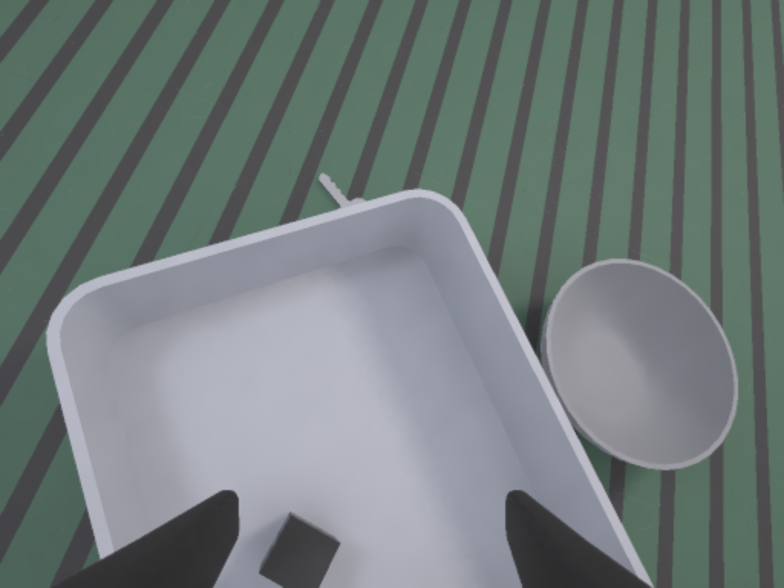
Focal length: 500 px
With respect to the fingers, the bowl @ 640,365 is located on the right.
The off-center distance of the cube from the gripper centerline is 4.3 cm left.
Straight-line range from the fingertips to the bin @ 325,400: 16.4 cm.
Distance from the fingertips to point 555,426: 15.3 cm.
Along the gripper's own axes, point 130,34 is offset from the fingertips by 19.4 cm left, 24.9 cm up and 23.1 cm forward.
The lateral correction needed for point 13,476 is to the left.
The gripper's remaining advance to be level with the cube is 9.9 cm.
